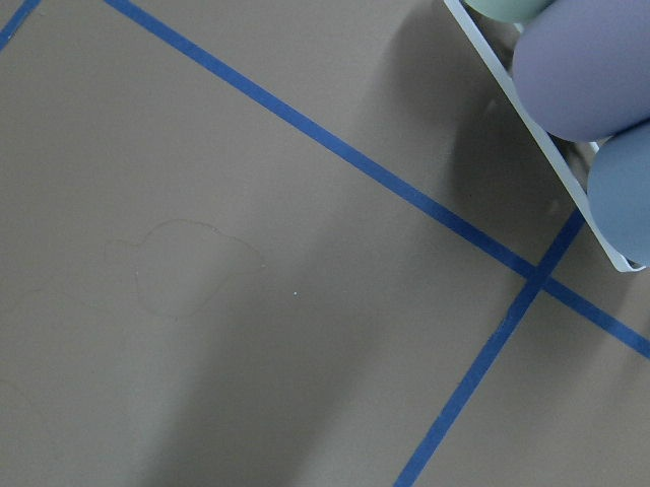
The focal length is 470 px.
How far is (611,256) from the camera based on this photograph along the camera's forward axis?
0.991 ft

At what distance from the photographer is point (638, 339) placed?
0.978 feet

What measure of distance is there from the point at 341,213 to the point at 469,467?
0.18 meters

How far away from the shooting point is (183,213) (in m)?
0.32

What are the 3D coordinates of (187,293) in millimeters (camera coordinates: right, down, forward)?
(-91, 34, 311)

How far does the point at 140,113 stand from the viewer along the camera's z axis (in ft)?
1.06

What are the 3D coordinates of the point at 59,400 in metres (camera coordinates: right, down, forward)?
(-0.175, 0.104, 0.307)

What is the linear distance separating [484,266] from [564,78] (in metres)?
0.12

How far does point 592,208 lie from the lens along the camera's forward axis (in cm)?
24.6

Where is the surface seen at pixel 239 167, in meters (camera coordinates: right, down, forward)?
(-0.058, -0.050, 0.317)

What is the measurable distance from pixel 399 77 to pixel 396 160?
0.190ft

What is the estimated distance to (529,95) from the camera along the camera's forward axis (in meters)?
0.25

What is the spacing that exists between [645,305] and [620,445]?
0.295ft

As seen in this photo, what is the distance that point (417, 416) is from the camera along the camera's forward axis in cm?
29.8

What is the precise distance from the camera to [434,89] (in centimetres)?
31.7

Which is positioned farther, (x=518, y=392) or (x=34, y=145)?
(x=34, y=145)

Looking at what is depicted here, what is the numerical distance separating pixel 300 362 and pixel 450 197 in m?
0.15

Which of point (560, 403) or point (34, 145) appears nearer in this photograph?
point (560, 403)

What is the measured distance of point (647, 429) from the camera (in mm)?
293

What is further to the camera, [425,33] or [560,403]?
[425,33]

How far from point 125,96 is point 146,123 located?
0.081 ft
